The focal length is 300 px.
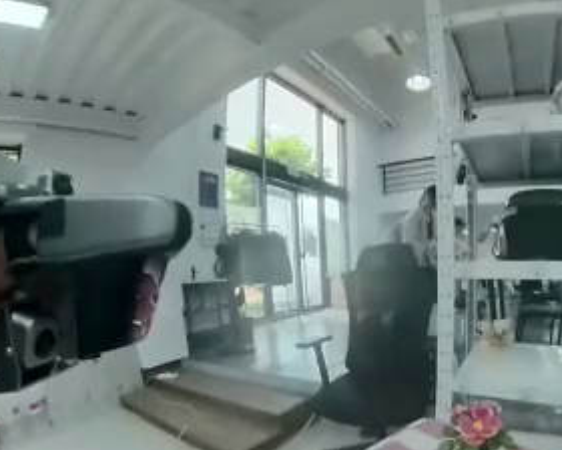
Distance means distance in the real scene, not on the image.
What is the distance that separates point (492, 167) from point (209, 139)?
388.3 cm

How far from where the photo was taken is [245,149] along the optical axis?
5.159 m

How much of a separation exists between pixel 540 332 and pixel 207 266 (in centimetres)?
395.2

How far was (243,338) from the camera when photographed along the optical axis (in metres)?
3.518

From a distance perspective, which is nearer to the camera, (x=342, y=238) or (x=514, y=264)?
(x=514, y=264)

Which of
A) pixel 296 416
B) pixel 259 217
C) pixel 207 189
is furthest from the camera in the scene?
pixel 259 217

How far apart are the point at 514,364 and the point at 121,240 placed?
1.168 metres

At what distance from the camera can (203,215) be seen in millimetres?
4123

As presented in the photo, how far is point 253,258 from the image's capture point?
4449 mm

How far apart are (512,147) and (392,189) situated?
627.9 cm

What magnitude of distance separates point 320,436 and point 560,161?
6.325 ft

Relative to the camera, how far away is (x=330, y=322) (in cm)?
462.7

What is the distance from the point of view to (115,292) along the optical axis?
183mm

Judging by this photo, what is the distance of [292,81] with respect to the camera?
605.3cm

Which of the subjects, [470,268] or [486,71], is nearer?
[470,268]

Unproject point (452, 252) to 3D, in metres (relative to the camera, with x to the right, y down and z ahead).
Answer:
(0.490, 0.055, 0.803)

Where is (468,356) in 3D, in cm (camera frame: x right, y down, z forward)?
(70.0, 47.1, 92.6)

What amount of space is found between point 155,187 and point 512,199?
3633 millimetres

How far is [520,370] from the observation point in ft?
2.333

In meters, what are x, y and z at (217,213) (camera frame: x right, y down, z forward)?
(-0.821, -0.155, 4.281)

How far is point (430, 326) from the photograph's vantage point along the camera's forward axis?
50.37 inches

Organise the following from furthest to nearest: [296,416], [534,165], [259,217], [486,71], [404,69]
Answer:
[404,69] → [259,217] → [296,416] → [486,71] → [534,165]

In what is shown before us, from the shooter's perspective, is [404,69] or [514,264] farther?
[404,69]
